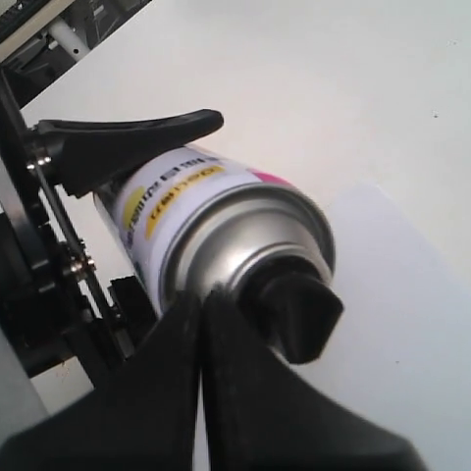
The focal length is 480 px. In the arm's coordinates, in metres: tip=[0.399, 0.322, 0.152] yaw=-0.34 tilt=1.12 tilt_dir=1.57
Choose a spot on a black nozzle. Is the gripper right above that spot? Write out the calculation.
Black nozzle: at (298, 307)
Going straight down, the gripper lands at: (392, 470)
Error right in the picture ≈ 0.024 m, after correcting for the viewing angle (in raw pixels, the point is left of the landing spot)
Error up in the picture ≈ 0.007 m
Picture right, in the arm's axes = (cos(yaw), sin(yaw)) = (cos(-0.34), sin(-0.34)) = (0.943, -0.333)
Picture up, in the arm's axes = (-sin(yaw), cos(yaw)) = (0.333, 0.943)
Move = error right * picture right + error up * picture up = 0.024 * (0.943, -0.333) + 0.007 * (0.333, 0.943) = (0.025, -0.001) m
Goal = tip + move = (0.399, 0.322) + (0.025, -0.001) = (0.424, 0.321) m
Distance to move = sqrt(0.025^2 + (-0.001)^2) = 0.025 m
Lined up (within 0.02 m)? 0.025 >= 0.02, so no
